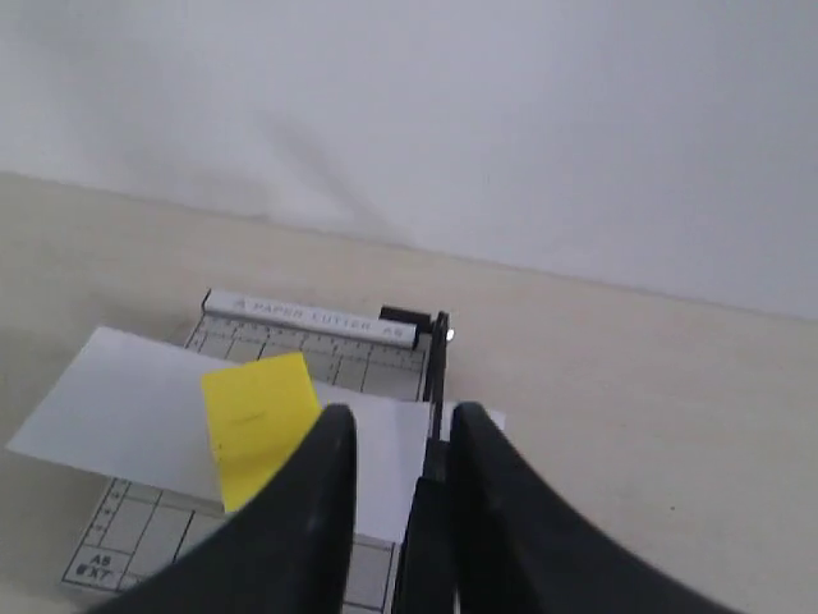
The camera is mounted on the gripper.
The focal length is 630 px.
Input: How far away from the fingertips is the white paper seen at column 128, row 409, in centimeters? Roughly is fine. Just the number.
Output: 35
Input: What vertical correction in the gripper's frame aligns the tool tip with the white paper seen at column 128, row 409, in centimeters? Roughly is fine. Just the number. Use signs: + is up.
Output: -15
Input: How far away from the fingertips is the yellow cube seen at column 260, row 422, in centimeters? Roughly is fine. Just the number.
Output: 25
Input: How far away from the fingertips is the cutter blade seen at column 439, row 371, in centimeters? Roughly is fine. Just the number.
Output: 33
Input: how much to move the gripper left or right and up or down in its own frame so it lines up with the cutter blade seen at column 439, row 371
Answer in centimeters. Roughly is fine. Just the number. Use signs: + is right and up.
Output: [3, -15]
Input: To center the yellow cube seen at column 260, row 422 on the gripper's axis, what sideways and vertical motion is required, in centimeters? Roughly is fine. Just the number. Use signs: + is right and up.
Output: [-8, -12]
